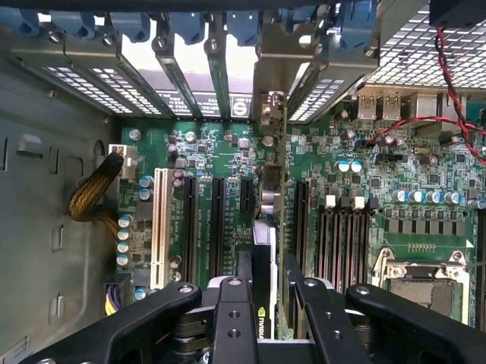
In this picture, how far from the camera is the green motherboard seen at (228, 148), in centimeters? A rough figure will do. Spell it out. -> Twenty-three centimetres.
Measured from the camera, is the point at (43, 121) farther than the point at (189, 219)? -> No.
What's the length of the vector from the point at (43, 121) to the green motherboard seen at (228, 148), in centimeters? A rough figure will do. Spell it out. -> Twelve centimetres.
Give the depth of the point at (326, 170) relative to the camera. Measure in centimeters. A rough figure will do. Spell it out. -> Twenty-three centimetres.
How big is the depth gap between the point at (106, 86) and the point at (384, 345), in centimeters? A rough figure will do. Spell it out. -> Six centimetres.
